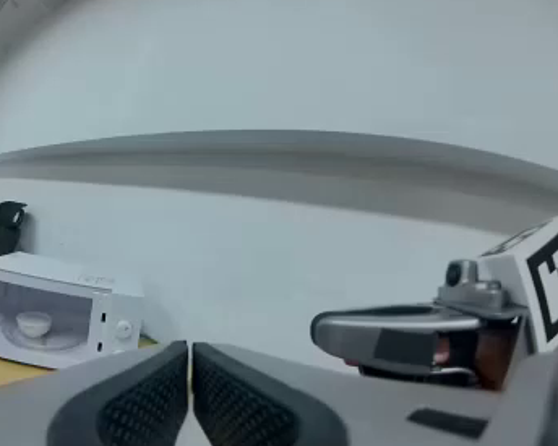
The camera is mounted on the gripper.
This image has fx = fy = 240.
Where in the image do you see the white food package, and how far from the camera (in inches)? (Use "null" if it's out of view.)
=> null
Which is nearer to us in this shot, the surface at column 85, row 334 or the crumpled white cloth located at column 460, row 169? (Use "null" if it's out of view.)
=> null
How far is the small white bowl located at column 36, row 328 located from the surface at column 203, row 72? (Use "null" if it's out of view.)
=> 38.5 in
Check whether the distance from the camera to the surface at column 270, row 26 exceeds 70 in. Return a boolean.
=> false
